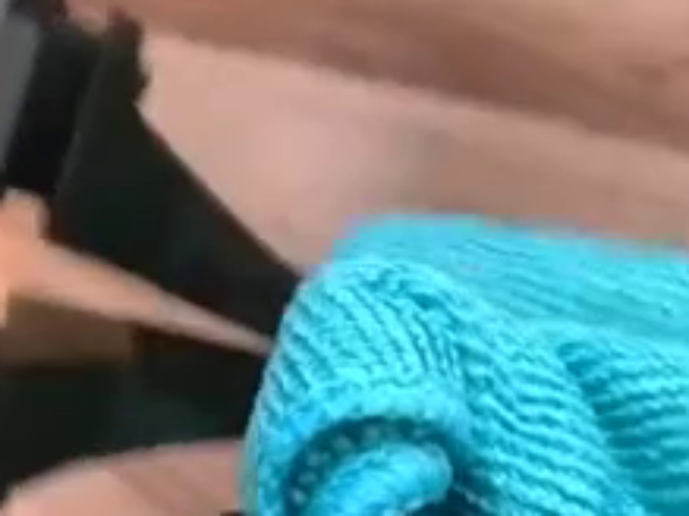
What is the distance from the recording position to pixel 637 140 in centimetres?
15.6

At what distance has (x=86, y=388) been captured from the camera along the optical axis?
0.131 m

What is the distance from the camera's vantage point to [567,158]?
0.163 m

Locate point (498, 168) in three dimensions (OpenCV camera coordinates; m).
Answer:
(0.024, -0.014, 0.170)

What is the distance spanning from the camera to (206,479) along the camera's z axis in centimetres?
20.8

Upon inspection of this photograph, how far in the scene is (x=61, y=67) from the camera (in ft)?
0.403

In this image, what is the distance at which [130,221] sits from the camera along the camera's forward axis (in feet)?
0.445

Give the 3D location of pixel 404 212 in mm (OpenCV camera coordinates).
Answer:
(10, -7, 182)

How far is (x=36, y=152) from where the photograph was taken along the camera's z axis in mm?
123

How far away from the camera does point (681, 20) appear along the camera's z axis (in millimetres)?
154

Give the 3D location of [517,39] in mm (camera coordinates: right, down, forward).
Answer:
(26, -34, 171)

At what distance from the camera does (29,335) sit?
0.132 m
